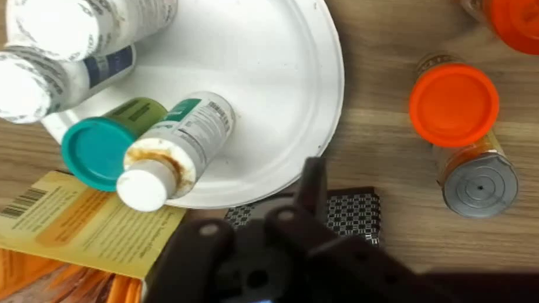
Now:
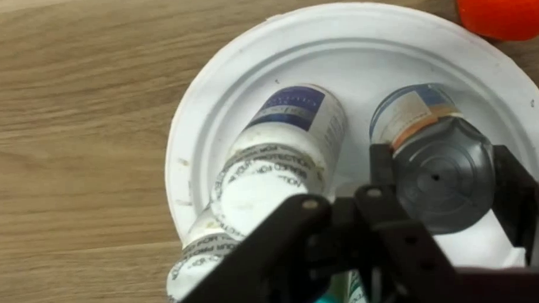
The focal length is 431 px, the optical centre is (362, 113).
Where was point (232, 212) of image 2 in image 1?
[33, 19]
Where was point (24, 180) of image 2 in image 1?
out of view
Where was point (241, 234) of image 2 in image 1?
[40, 40]
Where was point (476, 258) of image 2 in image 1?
[275, 138]
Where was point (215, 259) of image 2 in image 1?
[18, 59]
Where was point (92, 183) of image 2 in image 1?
out of view
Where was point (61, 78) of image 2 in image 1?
out of view
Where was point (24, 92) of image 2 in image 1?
out of view
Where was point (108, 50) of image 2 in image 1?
out of view
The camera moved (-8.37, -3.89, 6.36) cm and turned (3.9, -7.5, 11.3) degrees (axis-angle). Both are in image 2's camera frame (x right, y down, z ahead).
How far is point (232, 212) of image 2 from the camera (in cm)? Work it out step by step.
In image 1: (33, 19)
Lens distortion: small
Corrected for the turn = (33, 19) rotated by (-3.9, 7.5, -11.3) degrees = (108, 110)
Parallax in x = 108 - 232 = -124 px
Pixels from centre = 108 - 362 = -254 px
Depth = (focal length * move right - pixels from centre * move ahead) / parallax = (431 * (-8.37) - (-254) * 6.36) / (-124) = (-3607.47 - (-1615.44)) / (-124) = -1992.03 / (-124) = 16.1 cm
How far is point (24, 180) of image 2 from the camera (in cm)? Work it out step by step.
In image 1: out of view, so can't triangulate
Depth by eye ≈ 26.7 cm
